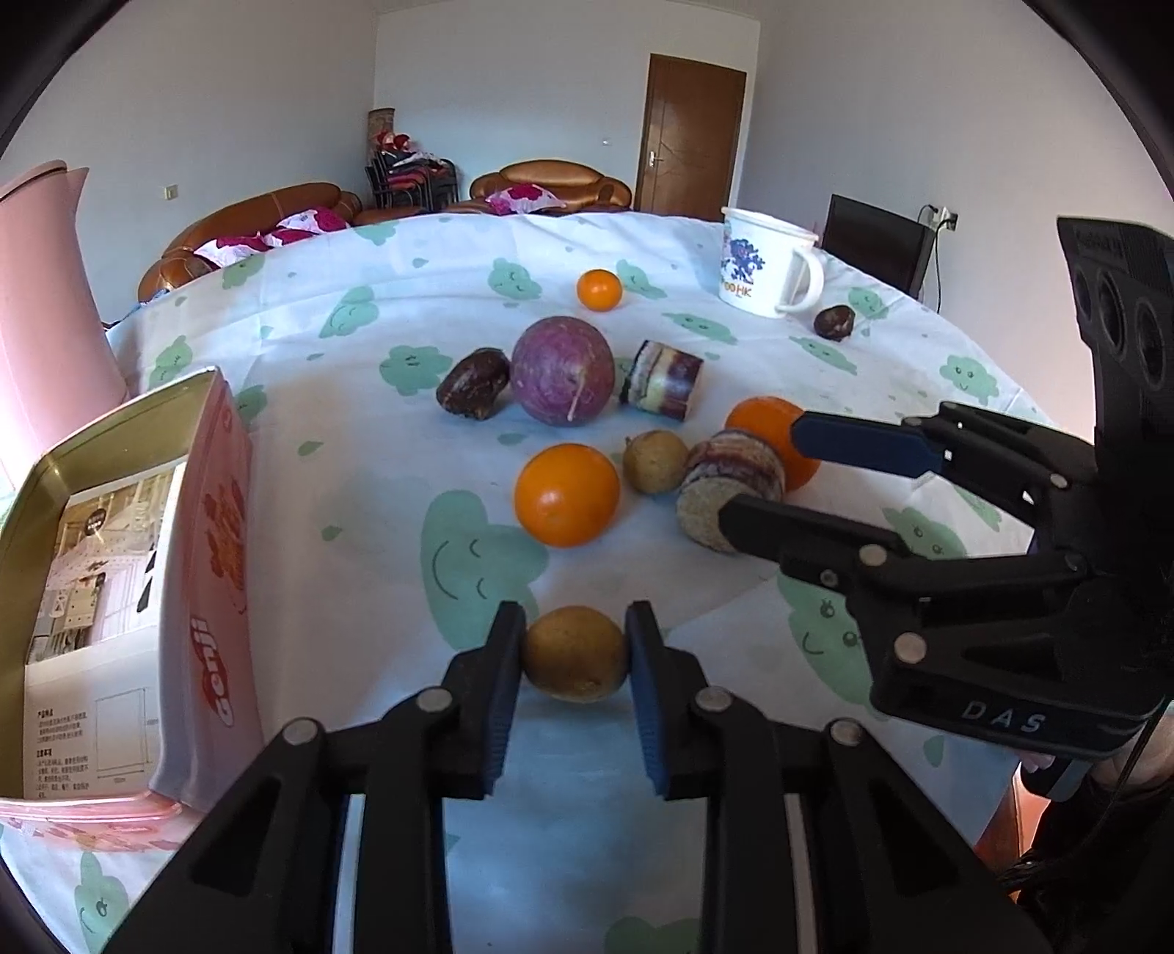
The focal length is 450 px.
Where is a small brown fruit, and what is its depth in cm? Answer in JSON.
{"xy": [572, 650], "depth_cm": 10.1}
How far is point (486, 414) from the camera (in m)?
0.210
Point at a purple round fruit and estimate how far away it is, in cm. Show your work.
Position in the image: (560, 365)
Edge pixels: (511, 371), (614, 371)
Size in pixels = 614 − 511 = 103 px
Actual size ≈ 4.5 cm
Distance from the camera = focal length × actual size / size in pixels = 450 × 4.5 / 103 = 19.7 cm
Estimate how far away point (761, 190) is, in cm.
285.3
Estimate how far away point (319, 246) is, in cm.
31.0
